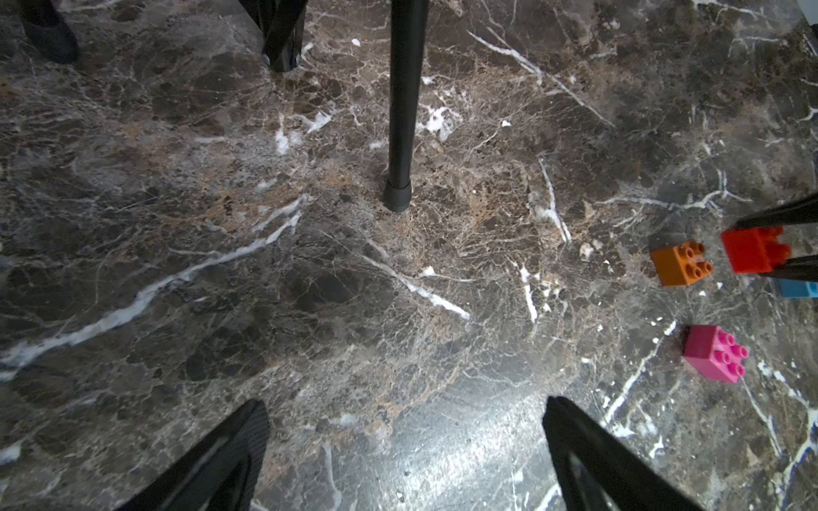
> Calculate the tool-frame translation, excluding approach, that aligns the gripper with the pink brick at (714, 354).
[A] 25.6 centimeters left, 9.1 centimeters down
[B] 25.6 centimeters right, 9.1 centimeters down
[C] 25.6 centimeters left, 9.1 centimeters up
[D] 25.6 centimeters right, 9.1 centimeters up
[B]
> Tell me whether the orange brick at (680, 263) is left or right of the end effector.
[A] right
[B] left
[A]
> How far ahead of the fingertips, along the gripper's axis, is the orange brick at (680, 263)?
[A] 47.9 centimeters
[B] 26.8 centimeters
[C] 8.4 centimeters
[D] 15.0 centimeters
[D]
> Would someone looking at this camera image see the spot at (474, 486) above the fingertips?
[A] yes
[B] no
[B]
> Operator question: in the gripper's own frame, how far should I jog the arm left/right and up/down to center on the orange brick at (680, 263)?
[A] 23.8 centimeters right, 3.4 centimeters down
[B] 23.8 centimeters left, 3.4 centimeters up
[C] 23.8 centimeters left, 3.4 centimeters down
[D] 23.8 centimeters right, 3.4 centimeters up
[A]
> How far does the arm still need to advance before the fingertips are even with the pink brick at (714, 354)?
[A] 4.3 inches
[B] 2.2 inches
[A]
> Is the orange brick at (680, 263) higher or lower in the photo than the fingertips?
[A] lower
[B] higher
[B]
